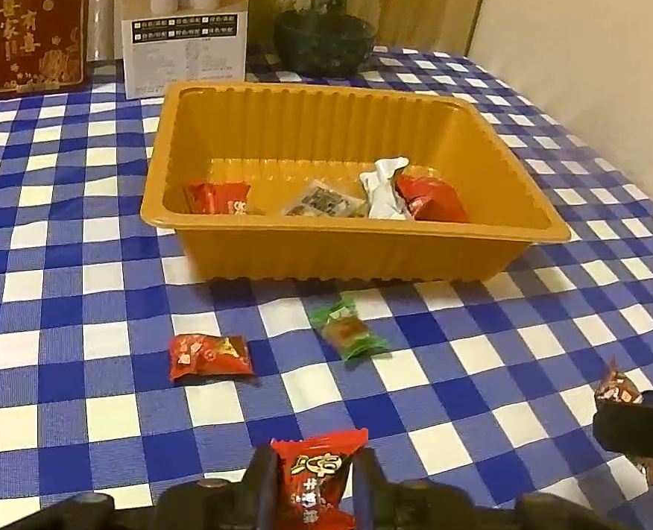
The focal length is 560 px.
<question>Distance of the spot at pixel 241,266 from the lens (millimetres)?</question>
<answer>344 mm</answer>
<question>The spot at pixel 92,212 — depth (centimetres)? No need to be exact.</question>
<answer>39 cm</answer>
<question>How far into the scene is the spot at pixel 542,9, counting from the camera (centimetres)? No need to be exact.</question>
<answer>67 cm</answer>
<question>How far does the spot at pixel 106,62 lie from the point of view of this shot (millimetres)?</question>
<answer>631 mm</answer>
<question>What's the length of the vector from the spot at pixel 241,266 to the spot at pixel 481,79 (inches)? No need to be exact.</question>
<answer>22 in</answer>
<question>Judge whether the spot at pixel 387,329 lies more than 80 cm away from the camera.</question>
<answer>nope</answer>
